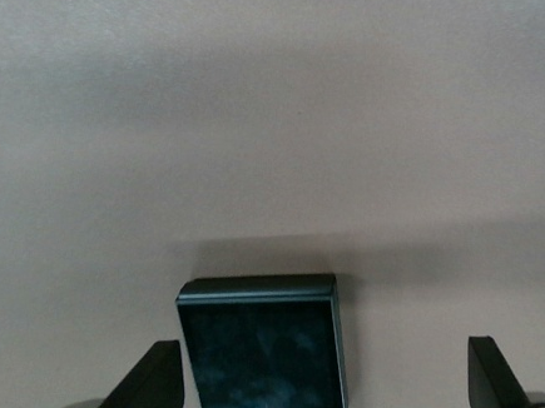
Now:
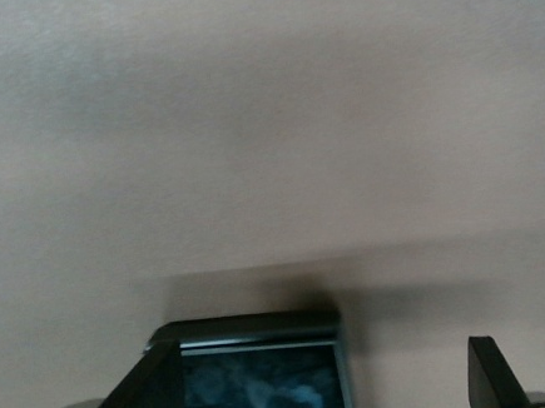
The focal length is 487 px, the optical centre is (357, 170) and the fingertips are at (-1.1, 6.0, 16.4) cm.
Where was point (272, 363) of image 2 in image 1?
[278, 313]
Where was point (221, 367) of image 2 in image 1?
[237, 314]
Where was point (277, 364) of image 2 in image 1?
[283, 314]
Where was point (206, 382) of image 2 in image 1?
[224, 326]
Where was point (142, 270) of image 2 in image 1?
[177, 234]
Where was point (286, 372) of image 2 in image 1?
[289, 321]
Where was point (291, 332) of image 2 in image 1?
[295, 289]
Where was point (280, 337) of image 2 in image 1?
[286, 292]
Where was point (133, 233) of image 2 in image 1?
[172, 203]
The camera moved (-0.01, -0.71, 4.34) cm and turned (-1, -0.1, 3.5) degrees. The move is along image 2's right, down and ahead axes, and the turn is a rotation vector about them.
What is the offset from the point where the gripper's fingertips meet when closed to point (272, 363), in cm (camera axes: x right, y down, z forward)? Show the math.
Same point in image 1: (278, 313)
Lens distortion: small
With the camera's turn undone = (278, 313) rotated by (1, 0.1, -3.5) degrees = (288, 308)
Shift in y = 308 − 363 = -55 px
Pixels from centre = 308 − 170 = 138 px
Depth = (focal length × move down − pixels from centre × move ahead) ÷ shift = (487 × (-0.71) − 138 × 4.34) ÷ (-55) = (-345.77 − 598.92) ÷ (-55) = -944.69 ÷ (-55) = 17.2 cm
Right of the camera = (x − centre x) × depth ÷ focal length = (272 − 357) × 17.2 ÷ 487 = -3.0 cm
Down from the camera = (y − centre y) × depth ÷ focal length = (363 − 170) × 17.2 ÷ 487 = 6.8 cm
Offset = (right, down, depth) − fingertips = (-3.0, 6.8, 17.2) − (-1.1, 6.0, 16.4) = (-1.9, 0.8, 0.8) cm
Between the fingers? maybe
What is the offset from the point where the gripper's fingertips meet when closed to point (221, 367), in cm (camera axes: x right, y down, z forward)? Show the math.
Same point in image 1: (237, 314)
Lens distortion: small
With the camera's turn undone = (237, 314) rotated by (1, 0.1, -3.5) degrees = (247, 312)
Shift in y = 312 − 367 = -55 px
Pixels from centre = 312 − 170 = 142 px
Depth = (focal length × move down − pixels from centre × move ahead) ÷ shift = (487 × (-0.71) − 142 × 4.34) ÷ (-55) = (-345.77 − 616.28) ÷ (-55) = -962.05 ÷ (-55) = 17.5 cm
Right of the camera = (x − centre x) × depth ÷ focal length = (221 − 357) × 17.5 ÷ 487 = -4.9 cm
Down from the camera = (y − centre y) × depth ÷ focal length = (367 − 170) × 17.5 ÷ 487 = 7.1 cm
Offset = (right, down, depth) − fingertips = (-4.9, 7.1, 17.5) − (-1.1, 6.0, 16.4) = (-3.8, 1.1, 1.1) cm
Between the fingers? maybe
